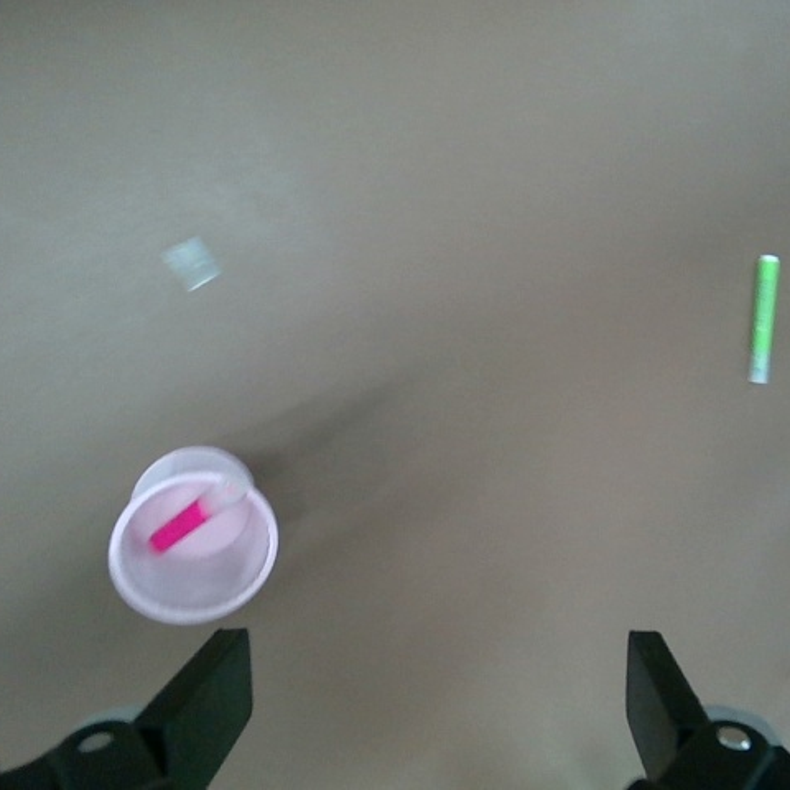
For alignment with the pink marker, what lateral step should the arm take?
=> Just about 187mm left.
If we only count the gripper's forward direction, how far is the pink marker from the fingertips?
=> 248mm in the pointing direction.
